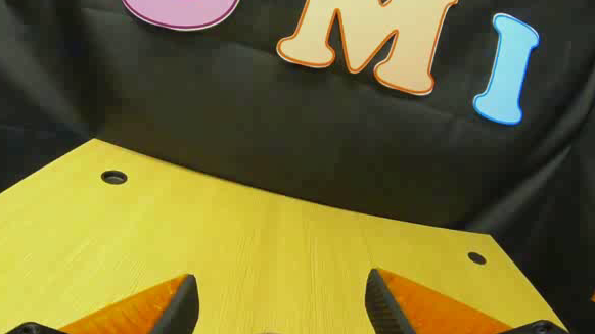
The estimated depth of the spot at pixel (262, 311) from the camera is 40.1 cm.
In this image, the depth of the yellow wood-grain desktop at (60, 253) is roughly 34.7 cm.
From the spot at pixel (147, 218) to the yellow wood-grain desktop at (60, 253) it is 17.2 cm.
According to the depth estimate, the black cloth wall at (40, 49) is 49.8 cm from the camera.
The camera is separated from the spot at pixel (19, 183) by 41.8 cm.
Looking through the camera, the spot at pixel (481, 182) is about 74.0 cm away.
